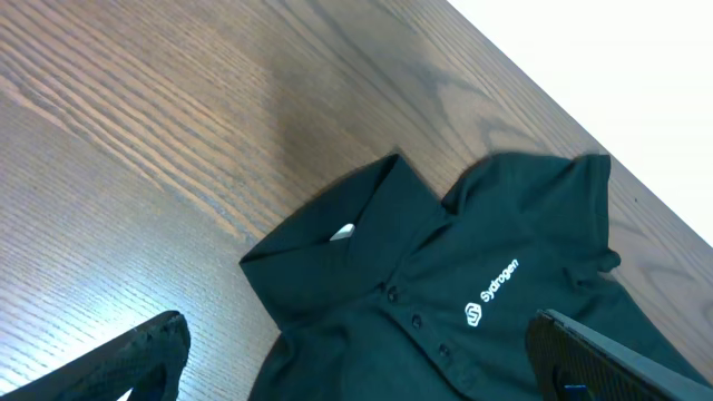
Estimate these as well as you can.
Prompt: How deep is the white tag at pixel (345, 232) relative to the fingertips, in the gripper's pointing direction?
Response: about 23.1 cm

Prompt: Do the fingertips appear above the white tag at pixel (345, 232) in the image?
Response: no

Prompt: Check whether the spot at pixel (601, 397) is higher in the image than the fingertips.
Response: no

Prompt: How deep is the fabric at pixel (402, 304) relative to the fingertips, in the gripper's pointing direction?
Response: about 20.6 cm

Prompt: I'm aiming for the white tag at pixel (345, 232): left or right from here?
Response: left

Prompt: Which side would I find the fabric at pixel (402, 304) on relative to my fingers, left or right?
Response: right

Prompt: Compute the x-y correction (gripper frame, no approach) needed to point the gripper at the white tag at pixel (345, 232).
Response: left 1.3 cm, then down 10.9 cm

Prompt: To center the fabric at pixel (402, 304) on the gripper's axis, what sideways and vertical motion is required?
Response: right 4.3 cm, then down 17.7 cm

